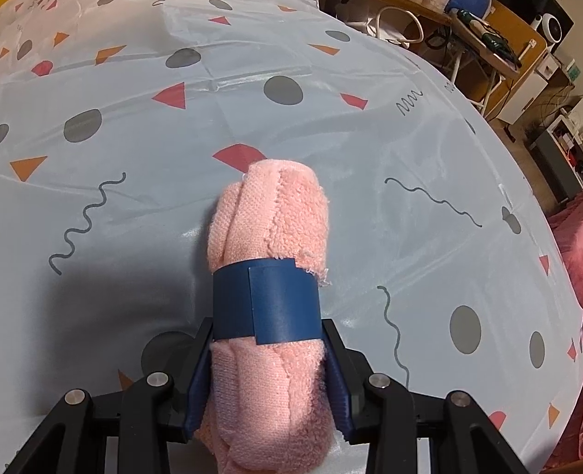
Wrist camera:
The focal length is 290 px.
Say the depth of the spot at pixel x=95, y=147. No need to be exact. Approx. 14 cm.
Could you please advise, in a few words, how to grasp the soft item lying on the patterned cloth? Grip gently around the middle.
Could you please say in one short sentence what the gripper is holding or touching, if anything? The gripper's fingers are on either side of a rolled pink fluffy cloth with a blue band, but it isn't clear whether they are touching it.
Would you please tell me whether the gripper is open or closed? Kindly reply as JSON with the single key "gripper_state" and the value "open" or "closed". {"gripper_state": "open"}
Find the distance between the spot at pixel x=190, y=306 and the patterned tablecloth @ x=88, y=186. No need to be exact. Approx. 10 cm.
